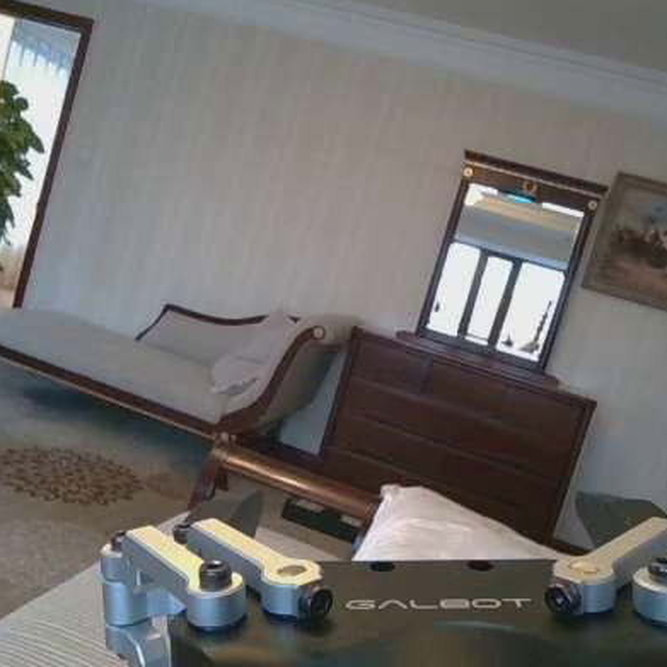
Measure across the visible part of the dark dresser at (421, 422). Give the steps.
Real size ≈ 111.6 cm
Opposite edges: (337, 398), (573, 466)
Size in the image = √((573 − 337)² + (466 − 398)²) = 246 px
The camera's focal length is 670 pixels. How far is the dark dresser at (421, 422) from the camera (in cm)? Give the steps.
Depth = focal length × real size / size in the image = 670 × 111.6 / 246 = 304.0 cm
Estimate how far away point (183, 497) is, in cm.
272.6
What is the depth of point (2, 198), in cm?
468.5
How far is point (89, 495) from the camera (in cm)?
252.2
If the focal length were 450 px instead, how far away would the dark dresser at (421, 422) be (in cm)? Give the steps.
Depth = focal length × real size / size in the image = 450 × 111.6 / 246 = 204.1 cm
